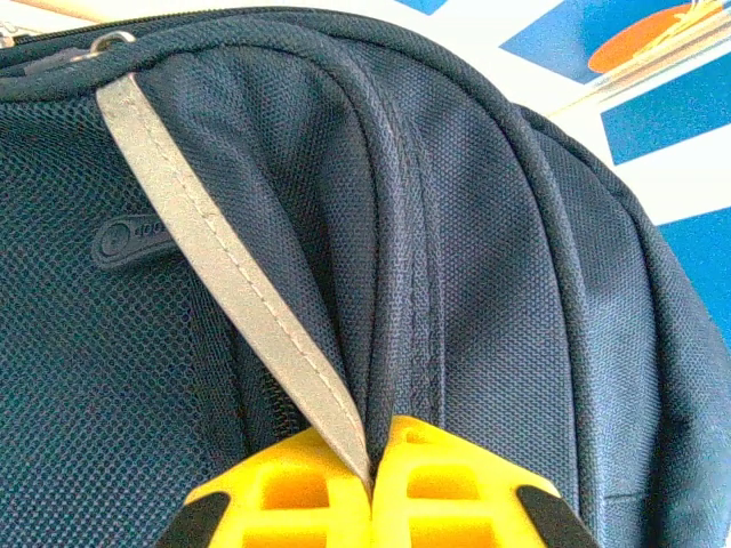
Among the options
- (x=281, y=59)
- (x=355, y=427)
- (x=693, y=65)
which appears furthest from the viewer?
(x=693, y=65)

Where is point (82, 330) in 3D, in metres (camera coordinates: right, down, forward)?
(-0.064, 0.013, 0.101)

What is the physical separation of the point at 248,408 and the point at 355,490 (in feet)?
0.14

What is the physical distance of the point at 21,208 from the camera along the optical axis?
0.10 metres

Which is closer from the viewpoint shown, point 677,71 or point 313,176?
point 313,176

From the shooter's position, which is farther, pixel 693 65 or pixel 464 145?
pixel 693 65

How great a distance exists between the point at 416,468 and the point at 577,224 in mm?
82

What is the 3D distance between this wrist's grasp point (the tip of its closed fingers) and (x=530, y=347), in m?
0.04

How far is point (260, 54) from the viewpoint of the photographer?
94 millimetres

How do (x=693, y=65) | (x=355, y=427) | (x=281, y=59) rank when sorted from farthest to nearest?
1. (x=693, y=65)
2. (x=281, y=59)
3. (x=355, y=427)

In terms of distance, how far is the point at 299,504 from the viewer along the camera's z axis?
7.0cm

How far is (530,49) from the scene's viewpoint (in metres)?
0.59

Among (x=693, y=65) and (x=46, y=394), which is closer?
(x=46, y=394)

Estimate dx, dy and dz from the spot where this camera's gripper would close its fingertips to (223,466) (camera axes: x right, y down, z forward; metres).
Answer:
(-0.032, 0.007, 0.003)

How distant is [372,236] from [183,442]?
0.06m

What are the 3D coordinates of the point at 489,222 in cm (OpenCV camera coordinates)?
(2.9, -1.2, 10.7)

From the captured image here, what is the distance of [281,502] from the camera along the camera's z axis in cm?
6.9

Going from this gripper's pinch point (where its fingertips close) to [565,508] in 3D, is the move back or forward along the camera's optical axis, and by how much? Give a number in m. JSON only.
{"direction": "back", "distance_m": 0.035}

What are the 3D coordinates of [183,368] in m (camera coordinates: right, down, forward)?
(-0.041, 0.021, 0.100)

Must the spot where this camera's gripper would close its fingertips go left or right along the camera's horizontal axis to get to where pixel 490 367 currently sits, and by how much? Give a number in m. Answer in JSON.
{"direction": "right", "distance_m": 0.026}

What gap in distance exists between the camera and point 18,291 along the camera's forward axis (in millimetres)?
101

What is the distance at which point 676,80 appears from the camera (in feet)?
2.20

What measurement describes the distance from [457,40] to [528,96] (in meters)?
0.24

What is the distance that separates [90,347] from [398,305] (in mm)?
72

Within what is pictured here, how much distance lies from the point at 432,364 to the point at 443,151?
5.1 centimetres

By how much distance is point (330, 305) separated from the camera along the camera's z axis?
0.295 ft

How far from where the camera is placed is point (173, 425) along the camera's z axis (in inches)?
3.89
